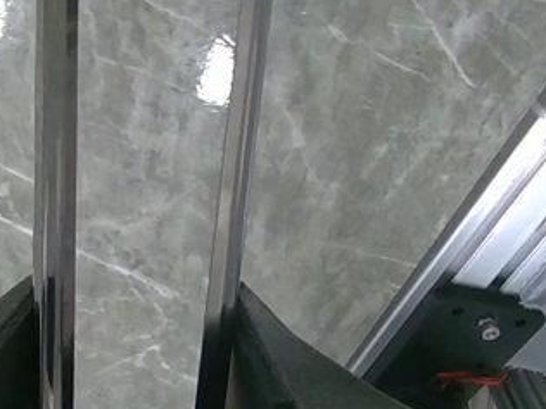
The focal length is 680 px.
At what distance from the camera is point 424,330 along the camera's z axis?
399 mm

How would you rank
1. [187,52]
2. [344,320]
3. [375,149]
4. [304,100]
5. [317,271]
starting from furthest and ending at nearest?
[344,320], [317,271], [375,149], [304,100], [187,52]

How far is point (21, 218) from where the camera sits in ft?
1.030

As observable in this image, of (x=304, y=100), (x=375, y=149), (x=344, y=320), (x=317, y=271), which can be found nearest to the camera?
(x=304, y=100)

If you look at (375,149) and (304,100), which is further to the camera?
(375,149)

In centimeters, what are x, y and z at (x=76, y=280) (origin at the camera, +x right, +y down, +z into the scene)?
(-10.3, 4.0, 34.7)

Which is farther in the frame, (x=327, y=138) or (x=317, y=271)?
(x=317, y=271)

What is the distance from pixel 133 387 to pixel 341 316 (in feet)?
0.445

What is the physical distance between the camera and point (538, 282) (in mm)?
393

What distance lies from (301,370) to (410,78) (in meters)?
0.223

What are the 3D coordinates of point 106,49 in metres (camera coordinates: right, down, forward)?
(-0.067, -0.062, 0.264)

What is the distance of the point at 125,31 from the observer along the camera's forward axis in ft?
0.858

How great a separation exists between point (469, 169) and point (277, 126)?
97mm

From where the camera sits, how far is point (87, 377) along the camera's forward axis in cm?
40.2

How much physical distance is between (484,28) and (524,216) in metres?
0.112

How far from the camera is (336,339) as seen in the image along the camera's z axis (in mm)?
407

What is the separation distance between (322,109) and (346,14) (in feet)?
0.143

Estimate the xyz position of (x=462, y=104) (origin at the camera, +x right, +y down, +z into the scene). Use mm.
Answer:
(81, -43, 309)

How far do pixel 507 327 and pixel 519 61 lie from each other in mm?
170

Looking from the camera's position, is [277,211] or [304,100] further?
[277,211]

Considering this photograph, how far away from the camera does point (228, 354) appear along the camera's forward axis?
122 millimetres

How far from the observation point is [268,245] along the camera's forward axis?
350 millimetres

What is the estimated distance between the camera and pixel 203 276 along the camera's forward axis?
0.357m
